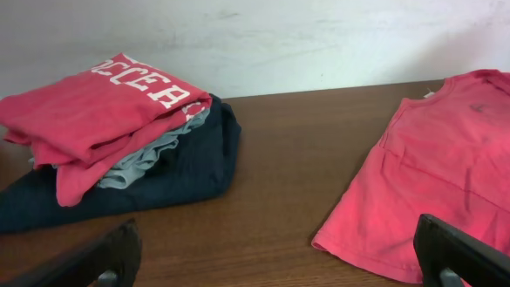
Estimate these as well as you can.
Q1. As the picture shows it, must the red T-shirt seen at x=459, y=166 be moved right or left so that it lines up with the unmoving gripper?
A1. Left.

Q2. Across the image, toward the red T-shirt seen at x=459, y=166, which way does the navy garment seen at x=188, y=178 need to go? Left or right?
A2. Right.

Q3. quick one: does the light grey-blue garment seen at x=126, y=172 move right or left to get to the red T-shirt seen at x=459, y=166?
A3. Right.

